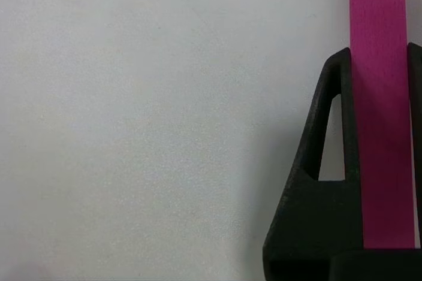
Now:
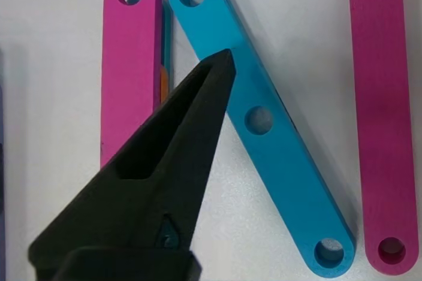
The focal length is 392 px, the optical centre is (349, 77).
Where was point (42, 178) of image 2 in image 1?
out of view
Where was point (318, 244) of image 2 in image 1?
out of view
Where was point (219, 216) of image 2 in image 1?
out of view
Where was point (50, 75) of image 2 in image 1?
out of view
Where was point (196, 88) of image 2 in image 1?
on the gripper
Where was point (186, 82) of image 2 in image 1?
on the gripper
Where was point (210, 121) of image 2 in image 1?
on the gripper
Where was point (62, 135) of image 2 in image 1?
out of view
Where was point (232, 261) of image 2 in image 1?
out of view
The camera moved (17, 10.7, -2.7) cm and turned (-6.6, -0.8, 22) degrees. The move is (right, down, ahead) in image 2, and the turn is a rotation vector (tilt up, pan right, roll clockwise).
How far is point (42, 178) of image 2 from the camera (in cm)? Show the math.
Same point in image 1: out of view, so can't triangulate
Depth by eye ≈ 14.8 cm
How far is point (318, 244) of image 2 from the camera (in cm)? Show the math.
Same point in image 1: out of view, so can't triangulate
Depth by eye ≈ 13.3 cm
